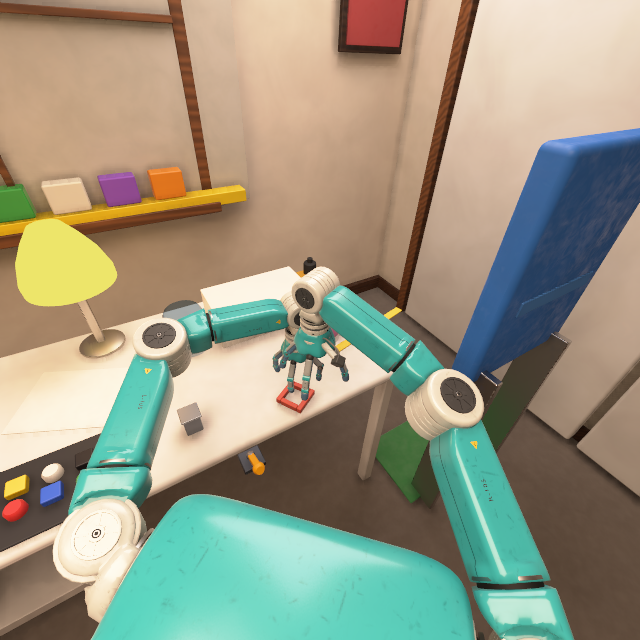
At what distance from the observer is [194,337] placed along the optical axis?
65.4 centimetres

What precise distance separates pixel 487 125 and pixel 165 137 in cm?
152.3

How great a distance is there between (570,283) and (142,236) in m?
1.861

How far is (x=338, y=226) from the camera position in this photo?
7.879ft

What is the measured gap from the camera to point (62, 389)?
1009 millimetres

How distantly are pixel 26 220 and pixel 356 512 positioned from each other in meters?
1.845

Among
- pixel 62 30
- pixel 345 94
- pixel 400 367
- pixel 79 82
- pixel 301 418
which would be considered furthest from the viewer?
pixel 345 94

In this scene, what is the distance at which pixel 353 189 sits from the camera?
2292 millimetres

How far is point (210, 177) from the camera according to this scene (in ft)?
5.567

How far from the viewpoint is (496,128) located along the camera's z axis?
162.3 centimetres

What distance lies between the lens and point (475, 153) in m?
1.751

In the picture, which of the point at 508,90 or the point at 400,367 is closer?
the point at 400,367

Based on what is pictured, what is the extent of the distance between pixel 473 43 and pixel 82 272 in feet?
6.331

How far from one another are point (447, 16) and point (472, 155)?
72.5cm

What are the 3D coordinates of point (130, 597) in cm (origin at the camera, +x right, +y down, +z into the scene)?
(-20.9, 30.6, 37.3)

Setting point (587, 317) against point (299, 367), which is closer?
point (299, 367)

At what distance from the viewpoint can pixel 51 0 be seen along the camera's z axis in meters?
1.130

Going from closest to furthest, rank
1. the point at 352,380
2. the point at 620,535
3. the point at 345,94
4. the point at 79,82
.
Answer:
1. the point at 352,380
2. the point at 79,82
3. the point at 620,535
4. the point at 345,94

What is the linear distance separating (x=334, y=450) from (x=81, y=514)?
141.7 cm

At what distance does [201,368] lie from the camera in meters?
1.096

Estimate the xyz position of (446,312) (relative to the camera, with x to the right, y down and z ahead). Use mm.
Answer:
(844, -50, 2256)

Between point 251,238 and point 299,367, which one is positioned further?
point 251,238

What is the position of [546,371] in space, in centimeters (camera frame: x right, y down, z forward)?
(83.8, 19.0, 125.0)
